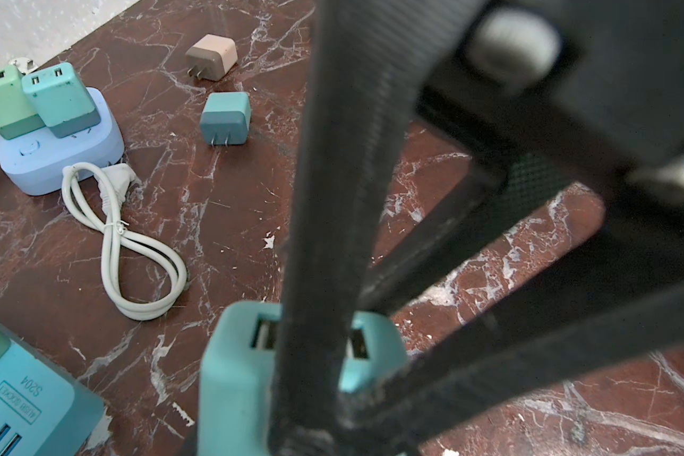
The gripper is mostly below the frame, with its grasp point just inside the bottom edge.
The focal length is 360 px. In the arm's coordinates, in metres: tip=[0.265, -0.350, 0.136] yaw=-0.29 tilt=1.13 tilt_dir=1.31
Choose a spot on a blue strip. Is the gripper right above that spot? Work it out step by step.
Blue strip: pixel (33, 415)
Going straight down, the gripper lands at: (301, 442)
Error right in the image ≈ -0.152 m
Error up in the image ≈ 0.032 m
Image right, in the arm's axes = (cos(yaw), sin(yaw)) = (cos(-0.29), sin(-0.29)) = (0.958, -0.286)
Image up, in the arm's axes = (-sin(yaw), cos(yaw)) = (0.286, 0.958)
Move = error right * image right + error up * image up = -0.152 * (0.958, -0.286) + 0.032 * (0.286, 0.958) = (-0.136, 0.074) m
Target = tip + move = (0.265, -0.350) + (-0.136, 0.074) = (0.129, -0.276) m
Distance to move = sqrt((-0.136)^2 + 0.074^2) = 0.155 m
Lined up (within 0.02 m)? 0.155 >= 0.02, so no
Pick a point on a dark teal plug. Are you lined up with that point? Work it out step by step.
Dark teal plug: pixel (225, 118)
Going straight down, the gripper lands at: (301, 442)
Error right in the image ≈ -0.074 m
Error up in the image ≈ 0.267 m
Image right, in the arm's axes = (cos(yaw), sin(yaw)) = (cos(-0.29), sin(-0.29)) = (0.958, -0.286)
Image up, in the arm's axes = (-sin(yaw), cos(yaw)) = (0.286, 0.958)
Move = error right * image right + error up * image up = -0.074 * (0.958, -0.286) + 0.267 * (0.286, 0.958) = (0.005, 0.277) m
Target = tip + move = (0.265, -0.350) + (0.005, 0.277) = (0.270, -0.073) m
Distance to move = sqrt(0.005^2 + 0.277^2) = 0.277 m
Lined up (within 0.02 m)? 0.277 >= 0.02, so no
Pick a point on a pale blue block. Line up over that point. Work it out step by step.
Pale blue block: pixel (60, 161)
Going straight down, the gripper lands at: (301, 442)
Error right in the image ≈ -0.213 m
Error up in the image ≈ 0.223 m
Image right, in the arm's axes = (cos(yaw), sin(yaw)) = (cos(-0.29), sin(-0.29)) = (0.958, -0.286)
Image up, in the arm's axes = (-sin(yaw), cos(yaw)) = (0.286, 0.958)
Move = error right * image right + error up * image up = -0.213 * (0.958, -0.286) + 0.223 * (0.286, 0.958) = (-0.140, 0.275) m
Target = tip + move = (0.265, -0.350) + (-0.140, 0.275) = (0.125, -0.075) m
Distance to move = sqrt((-0.140)^2 + 0.275^2) = 0.309 m
Lined up before the move (within 0.02 m)? 0.309 >= 0.02, so no
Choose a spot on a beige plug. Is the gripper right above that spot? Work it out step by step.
Beige plug: pixel (211, 57)
Going straight down, the gripper lands at: (301, 442)
Error right in the image ≈ -0.102 m
Error up in the image ≈ 0.370 m
Image right, in the arm's axes = (cos(yaw), sin(yaw)) = (cos(-0.29), sin(-0.29)) = (0.958, -0.286)
Image up, in the arm's axes = (-sin(yaw), cos(yaw)) = (0.286, 0.958)
Move = error right * image right + error up * image up = -0.102 * (0.958, -0.286) + 0.370 * (0.286, 0.958) = (0.008, 0.384) m
Target = tip + move = (0.265, -0.350) + (0.008, 0.384) = (0.273, 0.034) m
Distance to move = sqrt(0.008^2 + 0.384^2) = 0.384 m
Lined up (within 0.02 m)? 0.384 >= 0.02, so no
